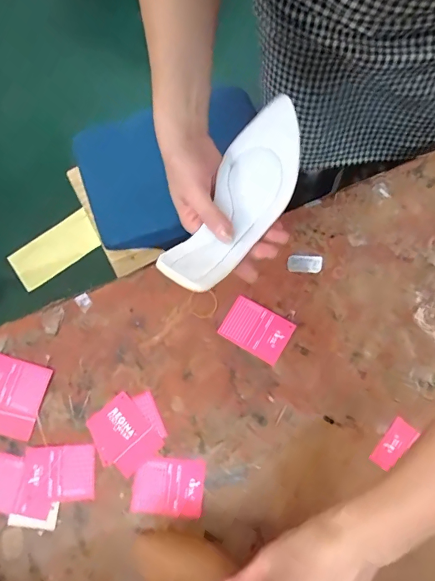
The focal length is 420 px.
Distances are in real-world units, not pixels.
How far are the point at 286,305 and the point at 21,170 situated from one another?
4.641 feet

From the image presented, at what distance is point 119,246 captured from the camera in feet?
2.338

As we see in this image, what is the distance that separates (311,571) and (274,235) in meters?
0.273

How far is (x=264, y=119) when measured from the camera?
1.368 feet

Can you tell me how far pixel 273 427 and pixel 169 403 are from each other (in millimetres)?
116

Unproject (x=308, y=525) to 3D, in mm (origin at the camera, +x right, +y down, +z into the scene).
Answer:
(69, 177, 316)

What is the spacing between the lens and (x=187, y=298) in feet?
1.620

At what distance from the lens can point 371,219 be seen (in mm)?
516

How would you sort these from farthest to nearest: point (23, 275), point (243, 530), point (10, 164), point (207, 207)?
point (10, 164), point (23, 275), point (243, 530), point (207, 207)

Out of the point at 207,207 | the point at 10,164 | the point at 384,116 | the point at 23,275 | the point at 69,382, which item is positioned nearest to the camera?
the point at 207,207

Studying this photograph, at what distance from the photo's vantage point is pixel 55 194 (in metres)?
1.562

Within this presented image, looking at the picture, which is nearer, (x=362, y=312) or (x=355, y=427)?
(x=355, y=427)

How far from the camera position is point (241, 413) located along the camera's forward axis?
1.496ft

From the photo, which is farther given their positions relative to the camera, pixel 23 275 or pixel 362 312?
pixel 23 275

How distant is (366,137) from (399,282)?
1.038 ft

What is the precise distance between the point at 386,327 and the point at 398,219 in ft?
0.452

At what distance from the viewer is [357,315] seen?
48.4 cm

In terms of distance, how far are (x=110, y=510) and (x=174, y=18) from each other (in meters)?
0.485

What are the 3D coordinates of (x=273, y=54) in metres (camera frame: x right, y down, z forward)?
(0.078, -0.330, 0.585)

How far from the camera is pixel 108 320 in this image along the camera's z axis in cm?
49.2

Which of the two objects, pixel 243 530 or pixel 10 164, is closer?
pixel 243 530

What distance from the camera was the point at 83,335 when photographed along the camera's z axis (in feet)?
1.602

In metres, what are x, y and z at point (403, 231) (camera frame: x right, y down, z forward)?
(0.227, -0.071, 0.511)
